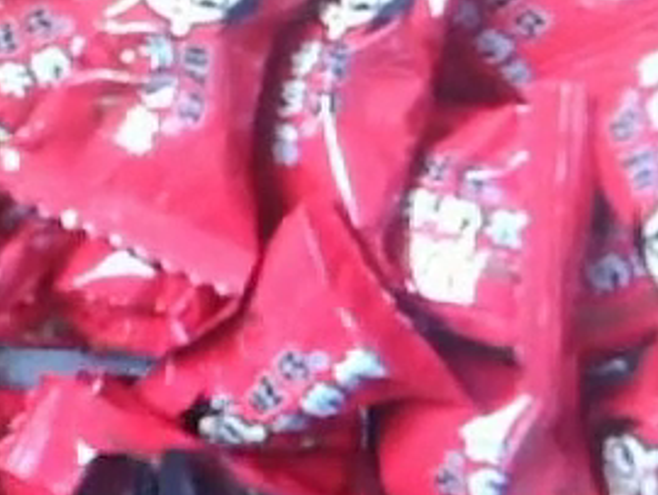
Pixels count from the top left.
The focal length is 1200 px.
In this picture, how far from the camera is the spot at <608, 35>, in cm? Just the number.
13
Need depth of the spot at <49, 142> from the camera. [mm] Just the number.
124
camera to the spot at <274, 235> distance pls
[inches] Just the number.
5
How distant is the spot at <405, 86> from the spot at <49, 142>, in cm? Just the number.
4
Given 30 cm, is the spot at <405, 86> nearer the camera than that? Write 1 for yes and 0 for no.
1
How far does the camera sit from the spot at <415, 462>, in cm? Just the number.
13
